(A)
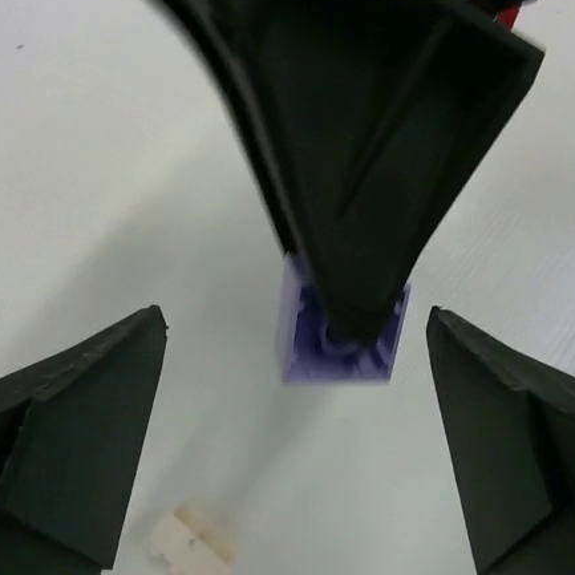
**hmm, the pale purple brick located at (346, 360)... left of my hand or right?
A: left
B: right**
B

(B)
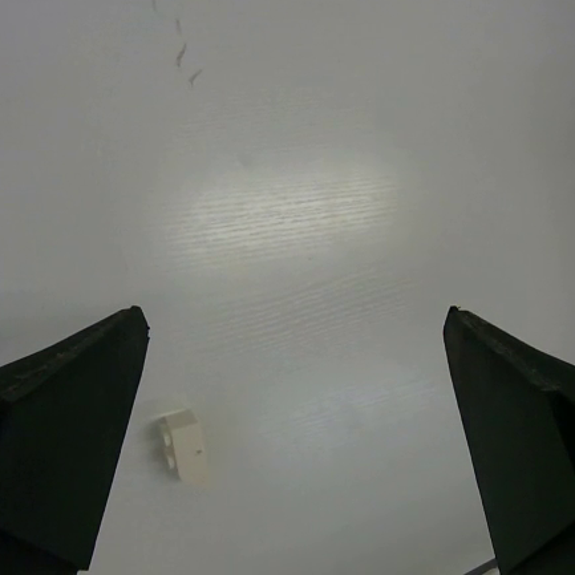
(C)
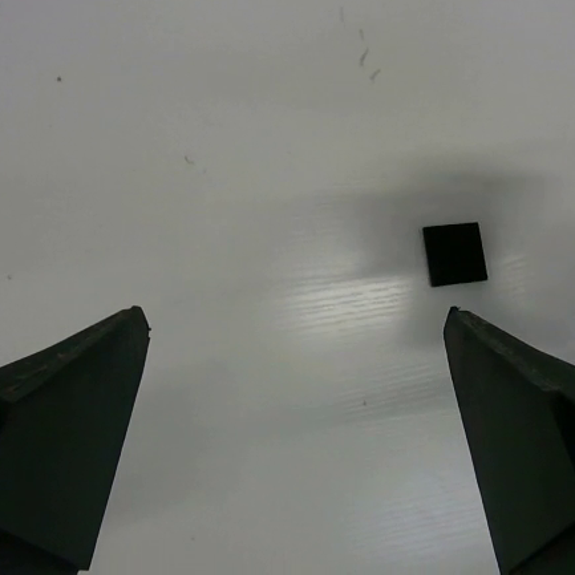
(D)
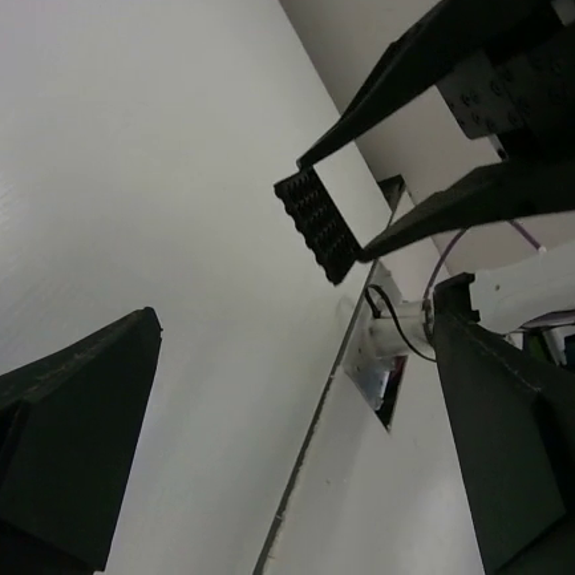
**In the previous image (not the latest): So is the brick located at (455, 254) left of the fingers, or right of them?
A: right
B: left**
A

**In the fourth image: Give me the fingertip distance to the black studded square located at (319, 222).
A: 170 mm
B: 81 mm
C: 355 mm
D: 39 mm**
B

